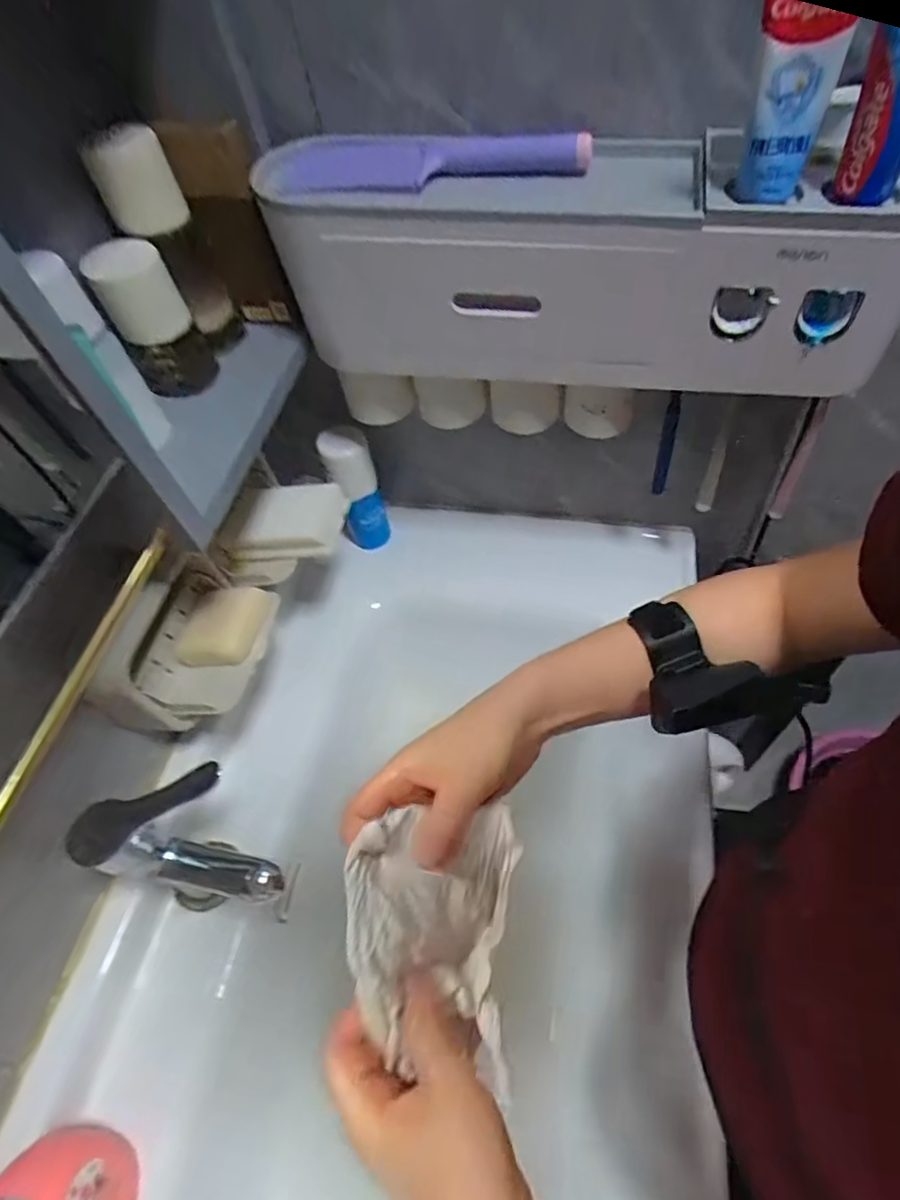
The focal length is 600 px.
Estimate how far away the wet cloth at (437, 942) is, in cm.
30.8
